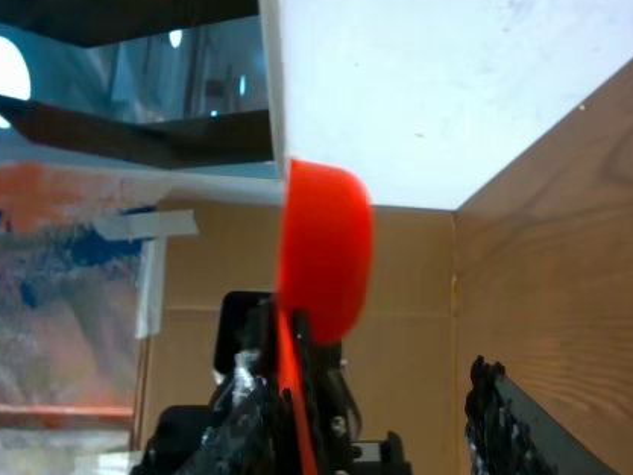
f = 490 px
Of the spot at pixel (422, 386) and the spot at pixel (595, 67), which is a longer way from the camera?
the spot at pixel (422, 386)

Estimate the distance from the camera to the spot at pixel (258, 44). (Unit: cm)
approx. 58.0 centimeters

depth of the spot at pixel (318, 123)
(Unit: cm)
approx. 68.0 centimeters

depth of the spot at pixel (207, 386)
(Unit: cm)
approx. 93.9 centimeters

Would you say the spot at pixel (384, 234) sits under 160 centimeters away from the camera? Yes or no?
yes

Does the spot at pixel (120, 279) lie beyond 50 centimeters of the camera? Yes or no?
yes

